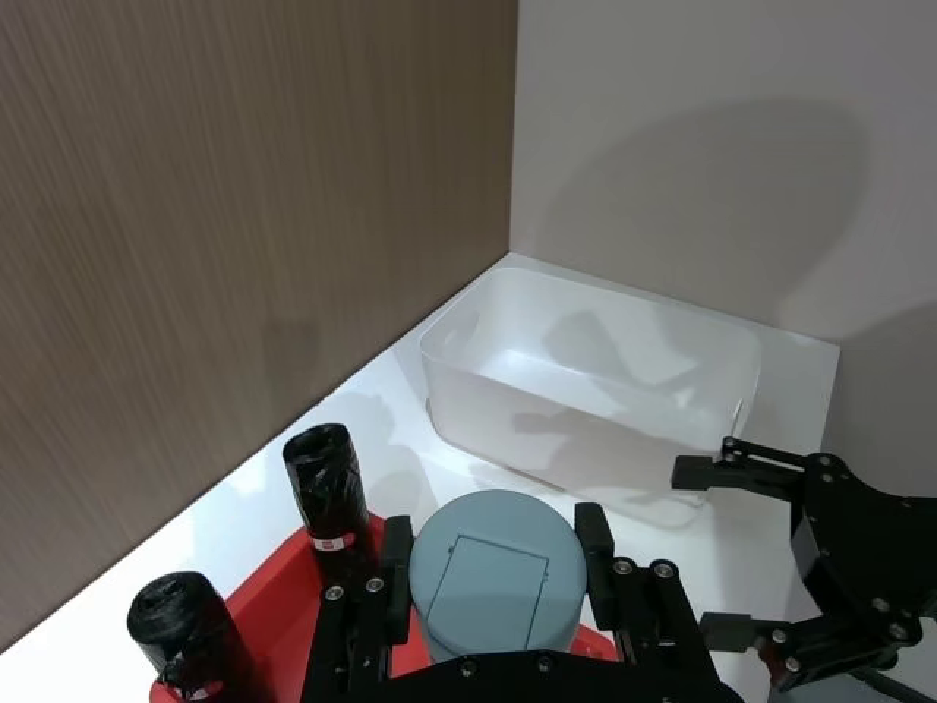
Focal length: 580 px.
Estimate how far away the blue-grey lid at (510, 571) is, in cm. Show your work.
Physical size ≈ 5.1 cm
Opposite edges: (410, 578), (582, 566)
Size in pixels = √((582 - 410)² + (578 - 566)²) = 172 px
Depth = focal length · physical size / size in pixels = 580 · 5.1 / 172 = 17.2 cm
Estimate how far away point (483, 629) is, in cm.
16.3
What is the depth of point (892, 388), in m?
0.743
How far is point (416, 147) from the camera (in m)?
0.663
